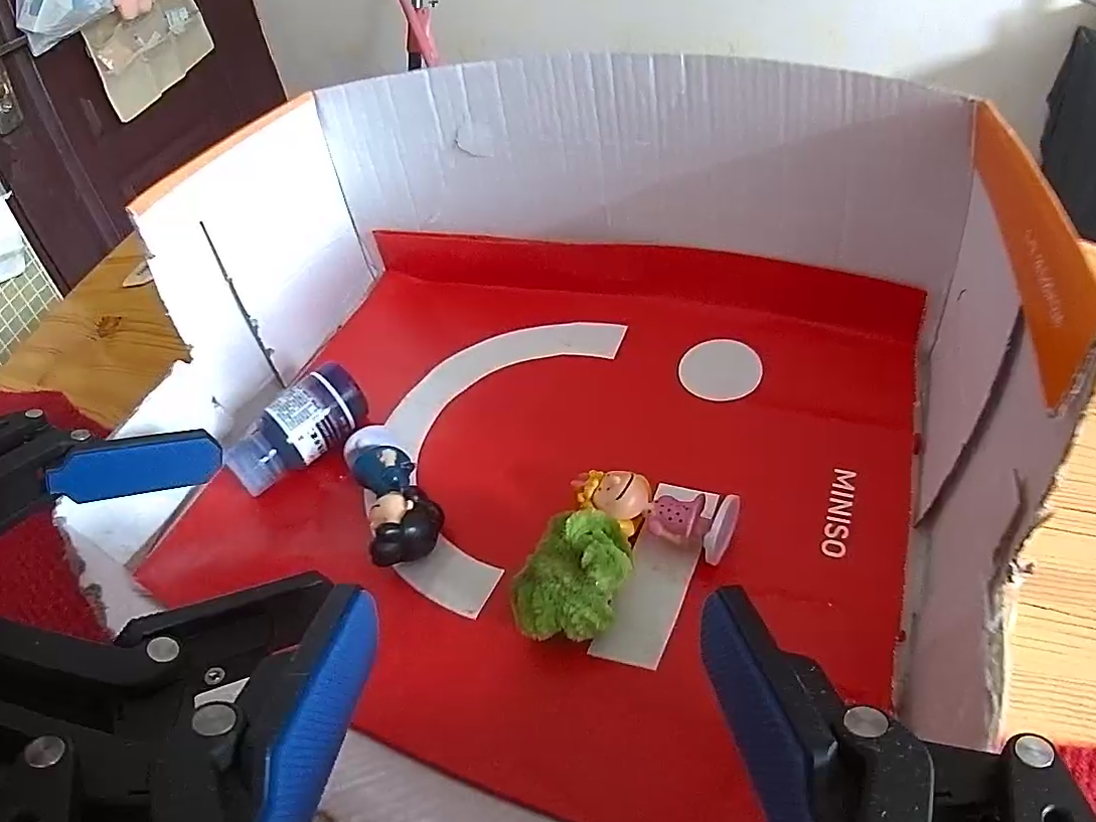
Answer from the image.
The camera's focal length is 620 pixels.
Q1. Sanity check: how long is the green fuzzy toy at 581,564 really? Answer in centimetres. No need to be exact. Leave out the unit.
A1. 4

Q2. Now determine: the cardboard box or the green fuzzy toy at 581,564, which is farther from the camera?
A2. cardboard box

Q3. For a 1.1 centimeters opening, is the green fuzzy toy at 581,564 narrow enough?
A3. no

